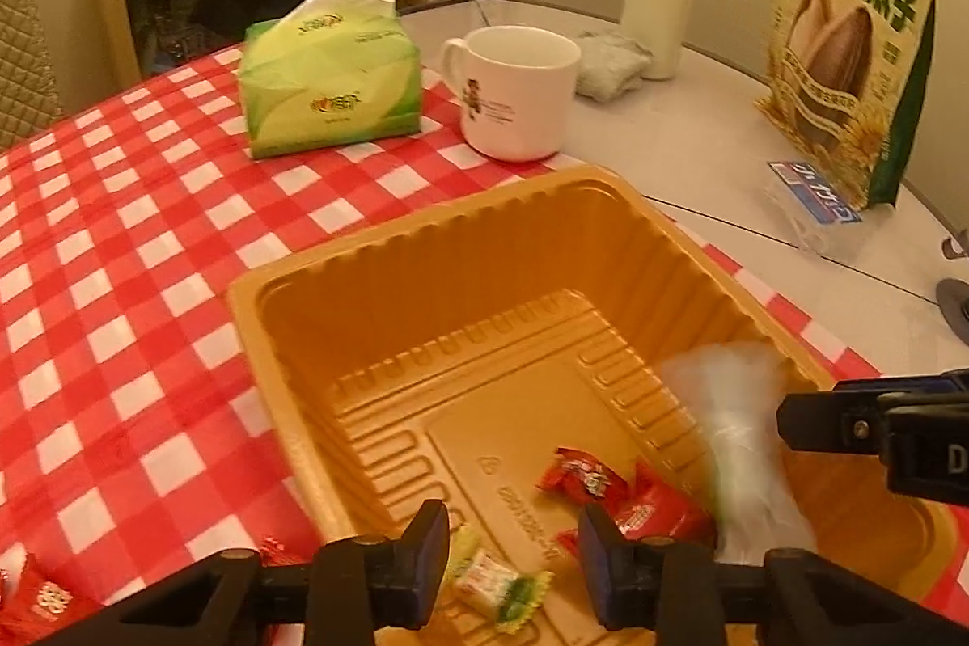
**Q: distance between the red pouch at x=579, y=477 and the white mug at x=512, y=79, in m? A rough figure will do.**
Close to 0.26 m.

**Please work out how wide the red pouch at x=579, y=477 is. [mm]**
It's about 21 mm across.

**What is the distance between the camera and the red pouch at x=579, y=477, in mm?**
Maybe 255 mm.

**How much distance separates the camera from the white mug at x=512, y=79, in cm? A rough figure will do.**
37 cm or so.

